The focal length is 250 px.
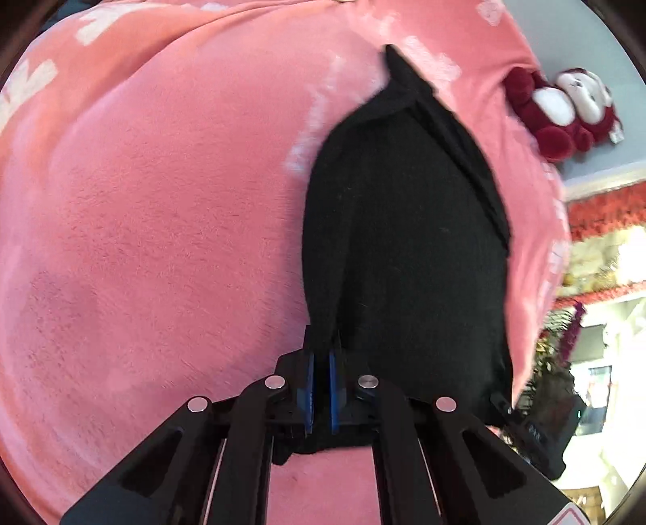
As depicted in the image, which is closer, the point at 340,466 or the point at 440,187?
the point at 340,466

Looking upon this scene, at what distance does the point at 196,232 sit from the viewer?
105mm

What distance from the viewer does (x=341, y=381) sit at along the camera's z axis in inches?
3.16

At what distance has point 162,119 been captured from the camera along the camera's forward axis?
0.332 ft

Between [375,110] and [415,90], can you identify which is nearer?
[375,110]

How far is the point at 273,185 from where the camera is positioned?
13.2 cm

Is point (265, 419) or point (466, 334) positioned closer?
point (265, 419)

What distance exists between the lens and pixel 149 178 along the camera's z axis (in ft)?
0.311

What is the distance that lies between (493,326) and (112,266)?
0.376 metres

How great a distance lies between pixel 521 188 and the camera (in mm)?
523

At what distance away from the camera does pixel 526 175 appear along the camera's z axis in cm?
52.8

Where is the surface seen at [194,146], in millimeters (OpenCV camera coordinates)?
(-72, -68, 111)

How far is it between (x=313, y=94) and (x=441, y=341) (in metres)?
0.231

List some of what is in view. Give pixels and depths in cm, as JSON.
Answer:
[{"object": "pink blanket", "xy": [154, 226], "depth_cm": 9.3}, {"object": "black knit garment", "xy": [404, 250], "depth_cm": 17.0}]

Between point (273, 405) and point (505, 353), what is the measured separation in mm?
343

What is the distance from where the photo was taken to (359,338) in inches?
5.20

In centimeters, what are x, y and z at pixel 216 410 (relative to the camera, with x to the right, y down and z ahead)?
(-3.5, 4.5, 6.6)

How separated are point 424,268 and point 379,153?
0.309ft
